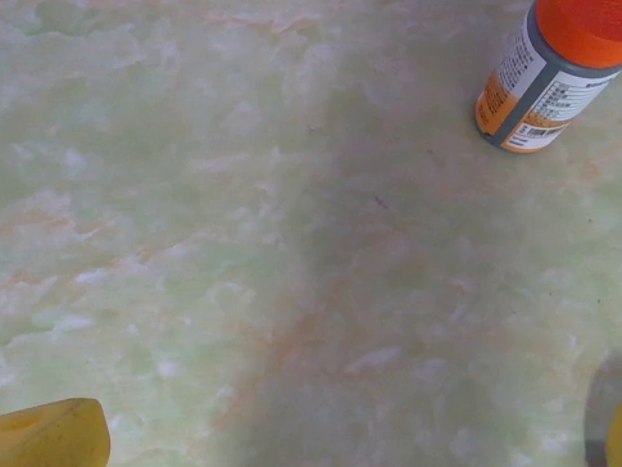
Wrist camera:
the surface at [160, 345] z-depth: 0.270 metres
the surface at [226, 254] z-depth: 0.283 metres
the surface at [8, 193] distance from viewpoint: 0.295 metres
farther of the surface at [604, 365] and the surface at [21, 122]: The surface at [21, 122]
spatial distance the surface at [226, 254] to the surface at [604, 365]: 0.217 metres
estimated depth of the surface at [273, 271]: 0.280 metres
